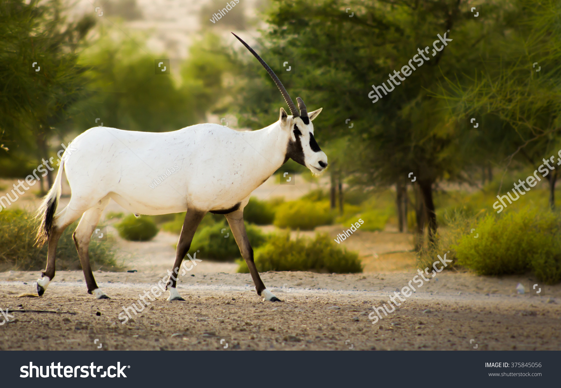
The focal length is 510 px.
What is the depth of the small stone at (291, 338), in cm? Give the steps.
Edge pixels: (283, 338), (300, 339)
Physical size ≈ 17.0 cm
Size in pixels = √((300 − 283)² + (339 − 338)²) = 17 px
Distance from the camera = focal length × physical size ÷ size in pixels = 510 × 17.0 ÷ 17 = 510.0 cm
